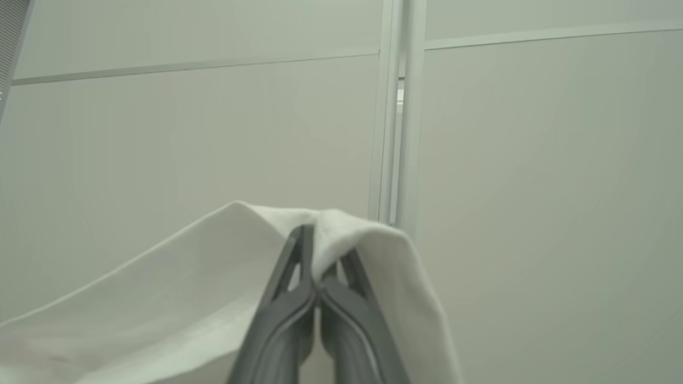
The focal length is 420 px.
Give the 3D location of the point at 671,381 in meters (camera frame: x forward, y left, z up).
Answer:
(0.531, -0.411, -0.236)

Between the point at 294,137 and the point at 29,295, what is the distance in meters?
0.647

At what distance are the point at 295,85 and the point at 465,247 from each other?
39.8 cm

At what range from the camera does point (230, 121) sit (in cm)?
76.4

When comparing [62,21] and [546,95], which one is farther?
[62,21]

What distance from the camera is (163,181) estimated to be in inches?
30.07

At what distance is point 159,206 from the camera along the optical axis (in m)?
0.765

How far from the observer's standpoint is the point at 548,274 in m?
0.584

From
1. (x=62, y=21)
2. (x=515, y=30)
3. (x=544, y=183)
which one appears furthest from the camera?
(x=62, y=21)

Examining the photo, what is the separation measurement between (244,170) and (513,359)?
509 mm

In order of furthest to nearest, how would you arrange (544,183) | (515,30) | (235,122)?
(235,122), (515,30), (544,183)

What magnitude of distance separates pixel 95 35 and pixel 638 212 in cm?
103.8

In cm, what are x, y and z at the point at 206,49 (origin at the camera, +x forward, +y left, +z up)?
(81.2, 26.9, 28.2)

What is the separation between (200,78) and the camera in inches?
31.65

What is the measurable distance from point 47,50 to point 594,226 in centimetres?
106.1

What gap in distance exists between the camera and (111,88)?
846 mm

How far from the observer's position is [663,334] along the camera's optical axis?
21.43 inches

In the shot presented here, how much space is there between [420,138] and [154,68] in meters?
0.562

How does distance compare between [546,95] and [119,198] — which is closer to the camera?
[546,95]

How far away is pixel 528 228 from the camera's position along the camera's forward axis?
59.5 centimetres

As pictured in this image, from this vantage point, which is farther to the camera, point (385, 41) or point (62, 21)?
point (62, 21)

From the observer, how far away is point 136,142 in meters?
0.797

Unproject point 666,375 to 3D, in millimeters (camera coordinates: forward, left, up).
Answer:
(534, -406, -229)
